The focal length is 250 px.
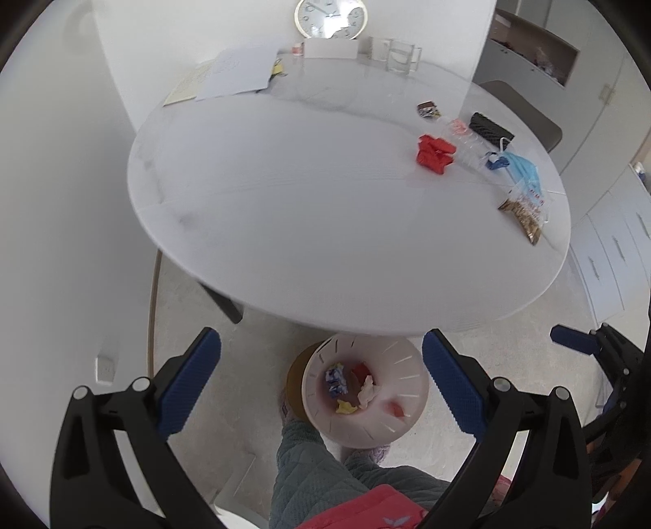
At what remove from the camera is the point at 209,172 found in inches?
14.46

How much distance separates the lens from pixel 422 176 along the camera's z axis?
0.377m

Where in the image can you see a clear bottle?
[467, 140]

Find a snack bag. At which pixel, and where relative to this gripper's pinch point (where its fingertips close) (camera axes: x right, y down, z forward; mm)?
(525,207), offset (352, -134, 187)

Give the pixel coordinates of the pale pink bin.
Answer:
[407,419]

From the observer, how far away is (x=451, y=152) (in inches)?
14.33

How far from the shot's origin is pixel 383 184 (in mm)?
362

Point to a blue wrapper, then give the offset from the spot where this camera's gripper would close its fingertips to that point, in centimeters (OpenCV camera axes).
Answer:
(335,378), offset (3.9, 27.3, 50.3)

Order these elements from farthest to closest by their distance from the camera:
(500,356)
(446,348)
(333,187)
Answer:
(500,356), (333,187), (446,348)

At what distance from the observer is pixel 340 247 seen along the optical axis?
1.012 feet

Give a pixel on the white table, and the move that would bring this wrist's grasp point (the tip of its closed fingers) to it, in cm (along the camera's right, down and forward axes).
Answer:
(305, 227), offset (-1.9, -8.3, 19.0)

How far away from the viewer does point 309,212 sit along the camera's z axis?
1.089 feet

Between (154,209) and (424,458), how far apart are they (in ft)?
4.005

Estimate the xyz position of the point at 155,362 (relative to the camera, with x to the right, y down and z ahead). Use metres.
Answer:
(-0.750, 0.439, 0.892)

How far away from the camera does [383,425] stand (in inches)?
18.32

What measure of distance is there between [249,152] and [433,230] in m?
0.322

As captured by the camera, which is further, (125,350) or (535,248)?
(125,350)

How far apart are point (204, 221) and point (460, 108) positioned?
0.729m

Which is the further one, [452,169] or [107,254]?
[107,254]

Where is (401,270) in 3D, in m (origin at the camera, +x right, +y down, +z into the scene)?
(0.099, 0.006, 0.297)

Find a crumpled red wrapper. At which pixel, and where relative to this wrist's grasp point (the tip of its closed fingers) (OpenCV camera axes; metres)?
(434, 150), offset (0.192, -0.228, 0.229)

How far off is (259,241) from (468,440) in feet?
3.930

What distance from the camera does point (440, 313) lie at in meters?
0.273
